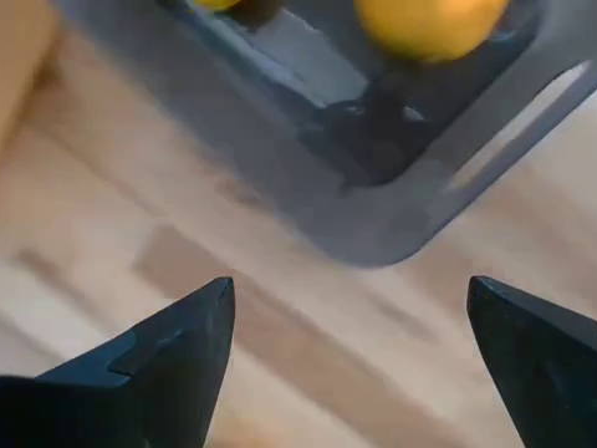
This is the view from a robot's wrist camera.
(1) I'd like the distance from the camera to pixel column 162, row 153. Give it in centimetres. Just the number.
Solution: 22.5
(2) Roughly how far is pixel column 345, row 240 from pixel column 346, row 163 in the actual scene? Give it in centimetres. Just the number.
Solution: 4.1
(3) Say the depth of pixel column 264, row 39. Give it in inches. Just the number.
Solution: 7.8
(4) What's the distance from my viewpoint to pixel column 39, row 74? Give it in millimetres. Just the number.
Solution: 226
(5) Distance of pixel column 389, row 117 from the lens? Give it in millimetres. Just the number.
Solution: 196
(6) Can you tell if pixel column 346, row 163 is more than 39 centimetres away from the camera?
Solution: no
